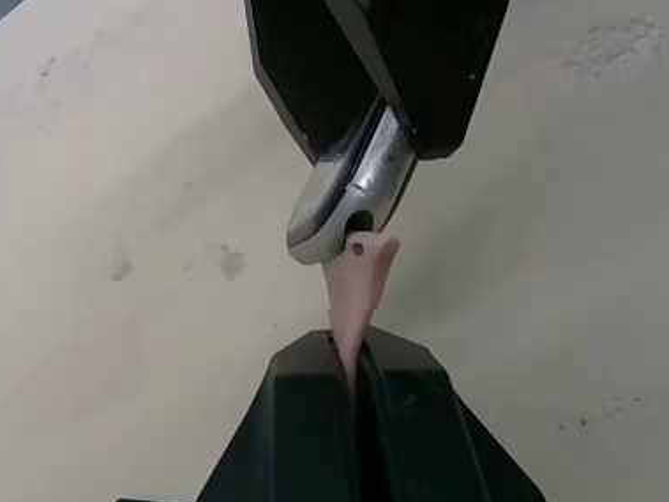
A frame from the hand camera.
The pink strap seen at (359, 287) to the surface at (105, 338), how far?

181 millimetres

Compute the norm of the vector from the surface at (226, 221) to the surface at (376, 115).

155 millimetres

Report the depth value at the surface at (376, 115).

106 millimetres

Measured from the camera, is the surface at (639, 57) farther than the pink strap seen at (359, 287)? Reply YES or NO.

YES

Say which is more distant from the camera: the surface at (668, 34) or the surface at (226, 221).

the surface at (226, 221)

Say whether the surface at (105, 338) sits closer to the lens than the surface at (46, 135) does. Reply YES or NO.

YES

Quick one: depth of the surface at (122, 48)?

396 millimetres

